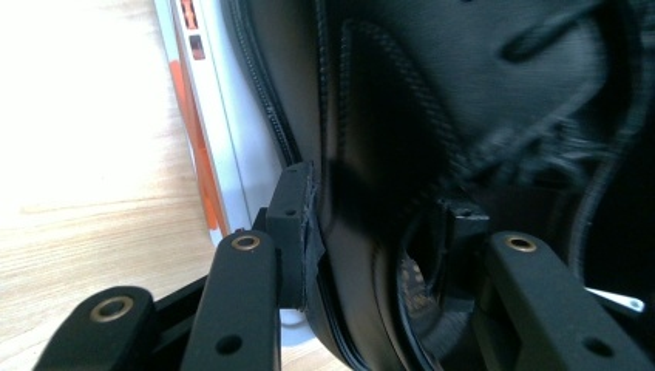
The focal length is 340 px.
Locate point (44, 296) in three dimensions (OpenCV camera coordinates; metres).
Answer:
(-0.223, 0.088, 0.262)

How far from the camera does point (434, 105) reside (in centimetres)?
11.2

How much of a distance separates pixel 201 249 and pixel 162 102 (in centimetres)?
13.5

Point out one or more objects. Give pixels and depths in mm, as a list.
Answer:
- shoe (465, 116): 110 mm

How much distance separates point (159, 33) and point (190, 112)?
0.231ft

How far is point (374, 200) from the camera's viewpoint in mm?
133

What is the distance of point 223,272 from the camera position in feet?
0.215

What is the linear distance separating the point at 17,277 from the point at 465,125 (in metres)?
0.329

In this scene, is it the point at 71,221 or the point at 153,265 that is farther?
the point at 153,265

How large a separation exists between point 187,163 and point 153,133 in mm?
36

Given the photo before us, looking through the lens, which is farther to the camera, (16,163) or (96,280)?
(96,280)

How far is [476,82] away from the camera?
0.108m

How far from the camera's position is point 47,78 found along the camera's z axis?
0.247 metres

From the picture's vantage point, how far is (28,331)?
0.261 meters

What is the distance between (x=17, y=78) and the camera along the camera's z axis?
0.240m

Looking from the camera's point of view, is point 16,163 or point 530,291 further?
point 16,163

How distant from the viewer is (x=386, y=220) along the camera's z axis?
5.03 inches

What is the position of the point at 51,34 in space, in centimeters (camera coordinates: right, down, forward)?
(-20.2, -11.1, 24.5)
